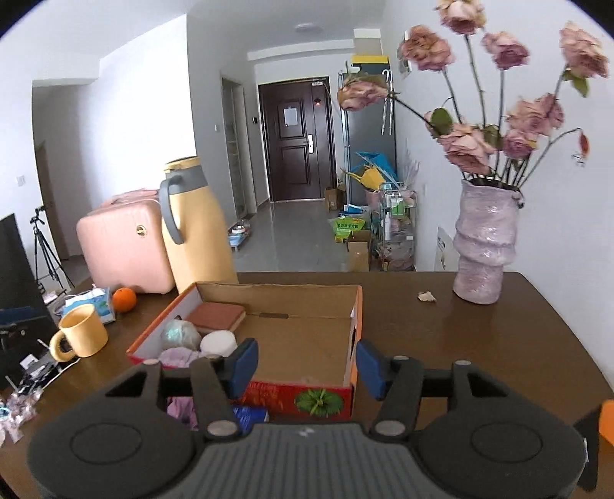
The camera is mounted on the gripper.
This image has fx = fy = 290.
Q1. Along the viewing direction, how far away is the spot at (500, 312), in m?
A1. It's 0.476 metres away.

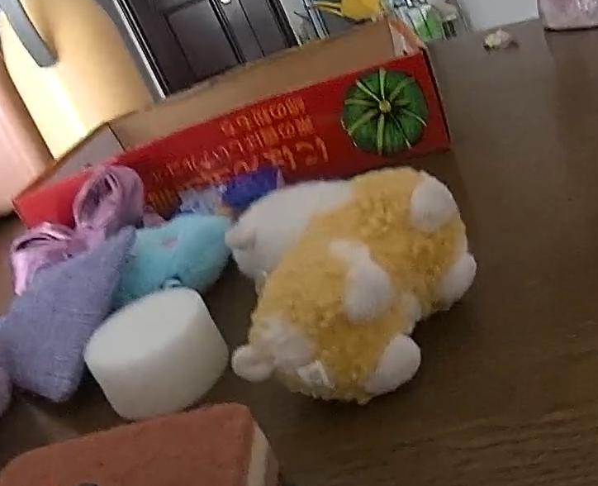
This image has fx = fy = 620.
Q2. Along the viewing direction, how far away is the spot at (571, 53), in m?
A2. It's 0.546 metres away.

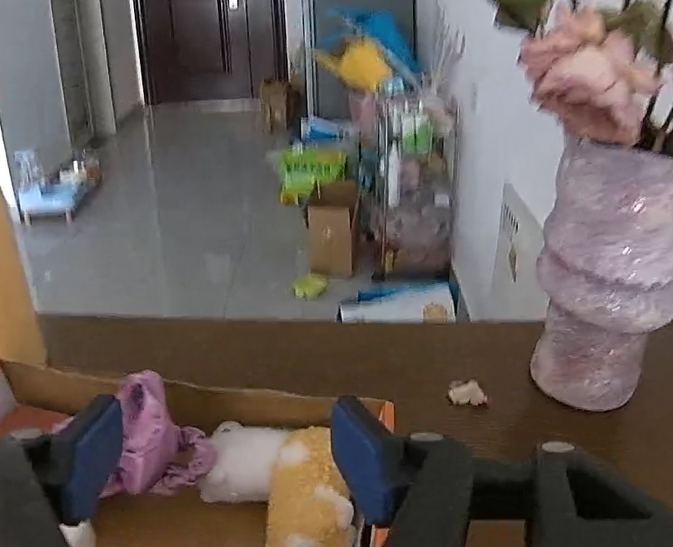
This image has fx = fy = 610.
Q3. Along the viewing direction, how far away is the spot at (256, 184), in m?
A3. It's 3.162 metres away.

